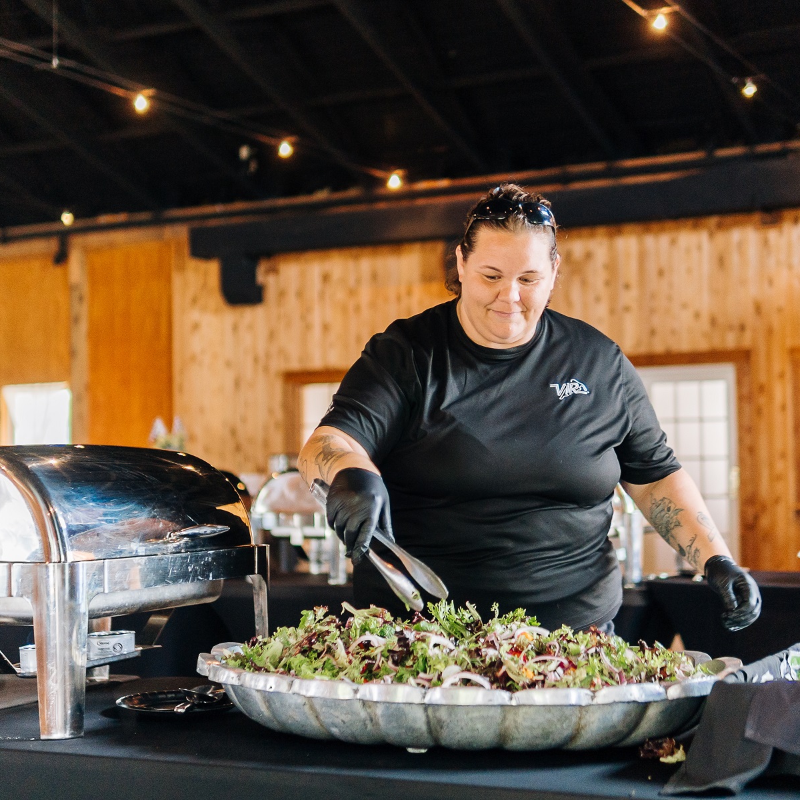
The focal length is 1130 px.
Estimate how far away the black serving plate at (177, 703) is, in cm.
155.5
